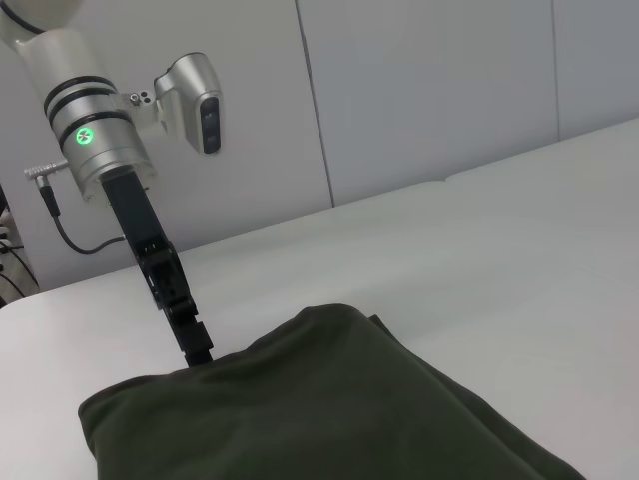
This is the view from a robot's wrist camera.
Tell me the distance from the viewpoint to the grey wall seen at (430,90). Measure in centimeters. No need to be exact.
87 cm

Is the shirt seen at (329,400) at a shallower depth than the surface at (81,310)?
yes

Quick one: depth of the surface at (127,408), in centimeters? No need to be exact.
42 cm

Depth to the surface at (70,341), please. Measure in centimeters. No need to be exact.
58 cm

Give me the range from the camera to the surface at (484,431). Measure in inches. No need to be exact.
14 in

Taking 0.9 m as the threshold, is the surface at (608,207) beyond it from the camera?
no

